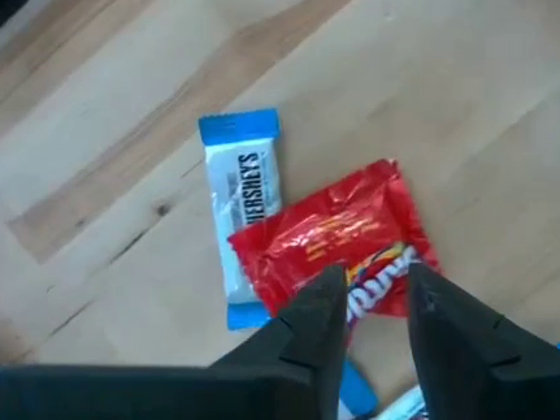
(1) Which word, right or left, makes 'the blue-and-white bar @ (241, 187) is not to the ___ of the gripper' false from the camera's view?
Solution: left
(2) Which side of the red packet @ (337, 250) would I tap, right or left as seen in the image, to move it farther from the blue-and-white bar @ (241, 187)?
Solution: left
